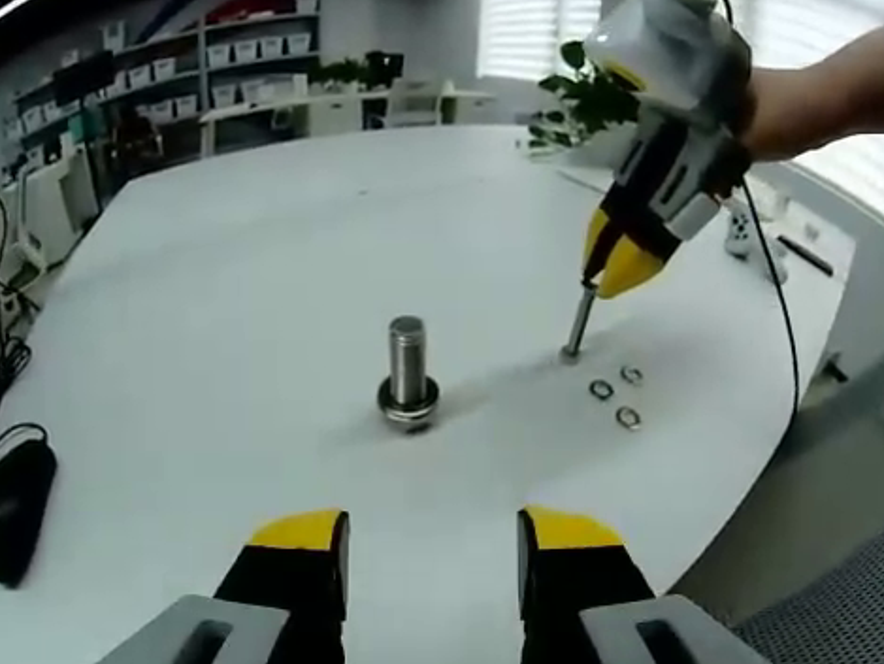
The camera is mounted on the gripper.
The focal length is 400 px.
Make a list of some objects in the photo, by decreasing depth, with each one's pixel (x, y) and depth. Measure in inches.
white storage bin: [245, 51], 143.1 in
white storage bin: [163, 112], 142.0 in
white storage bin: [217, 55], 138.9 in
white desk: [208, 121], 93.6 in
green potted plant: [590, 102], 31.4 in

